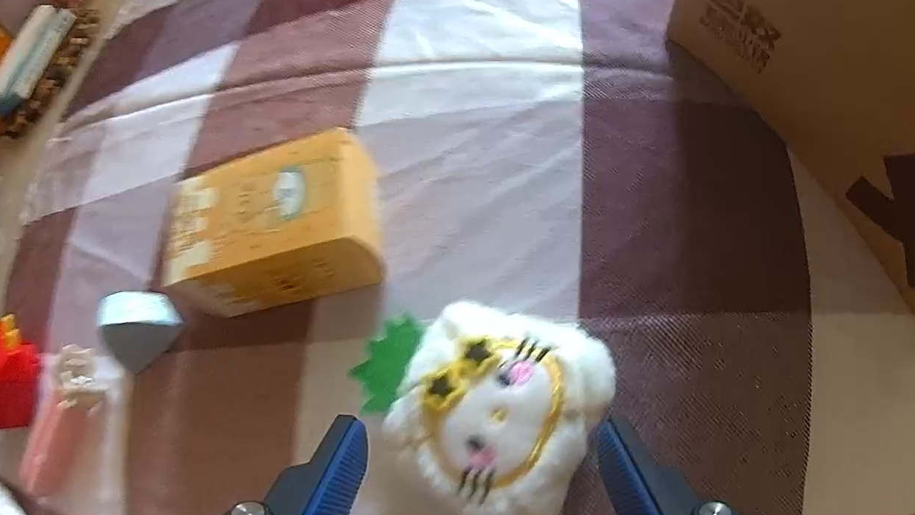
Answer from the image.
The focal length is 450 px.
required jaw opening for the plush cat seen at (498, 405) (cm): 6
the cardboard box seen at (281, 226) depth value (cm): 14
